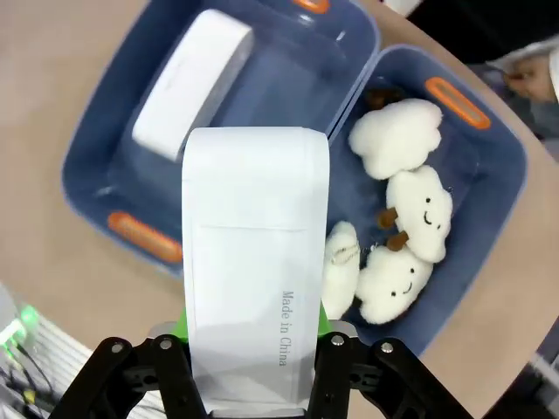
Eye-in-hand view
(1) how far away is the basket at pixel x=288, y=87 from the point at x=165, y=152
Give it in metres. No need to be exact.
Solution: about 0.14 m
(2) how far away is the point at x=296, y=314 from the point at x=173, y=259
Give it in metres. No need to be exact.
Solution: about 0.20 m
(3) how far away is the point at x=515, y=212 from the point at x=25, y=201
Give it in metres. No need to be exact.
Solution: about 0.68 m
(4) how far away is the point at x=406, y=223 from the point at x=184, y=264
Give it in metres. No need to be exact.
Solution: about 0.25 m
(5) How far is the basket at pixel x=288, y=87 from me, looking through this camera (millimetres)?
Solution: about 309 mm
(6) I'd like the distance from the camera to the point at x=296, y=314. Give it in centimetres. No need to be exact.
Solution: about 10 cm
